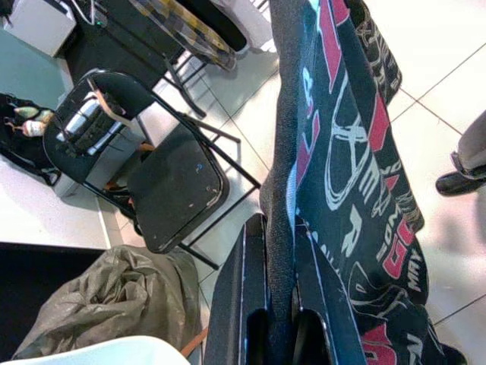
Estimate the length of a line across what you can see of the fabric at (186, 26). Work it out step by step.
True span: about 11.7 cm
Edges: (176, 40), (195, 16)
Span in the image = sqrt((195 - 176)^2 + (40 - 16)^2) = 31 px
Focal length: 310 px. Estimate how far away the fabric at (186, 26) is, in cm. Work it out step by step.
Depth = focal length * true span / span in the image = 310 * 11.7 / 31 = 117.0 cm
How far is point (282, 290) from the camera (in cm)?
7.2
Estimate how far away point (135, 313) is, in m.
0.981
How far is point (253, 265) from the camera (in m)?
0.077
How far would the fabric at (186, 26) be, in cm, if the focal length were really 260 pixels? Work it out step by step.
Depth = focal length * true span / span in the image = 260 * 11.7 / 31 = 98.1 cm
